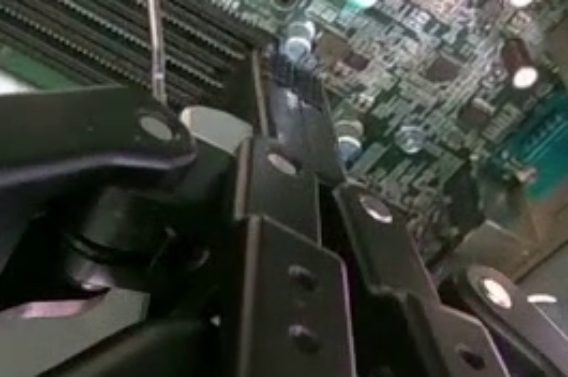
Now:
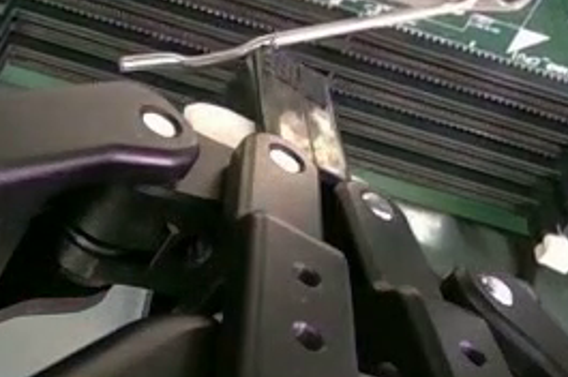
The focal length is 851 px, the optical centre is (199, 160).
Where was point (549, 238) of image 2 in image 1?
hidden
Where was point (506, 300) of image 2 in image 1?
on the gripper
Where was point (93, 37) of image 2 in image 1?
out of view
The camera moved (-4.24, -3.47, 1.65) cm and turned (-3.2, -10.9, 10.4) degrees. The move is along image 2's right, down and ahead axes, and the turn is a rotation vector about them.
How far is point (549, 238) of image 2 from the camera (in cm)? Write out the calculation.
Same point in image 1: hidden, so can't triangulate
Depth by eye ≈ 19.2 cm
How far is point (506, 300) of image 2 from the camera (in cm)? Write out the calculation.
Same point in image 1: it moves with the camera, so can't triangulate
Depth by eye ≈ 11.9 cm
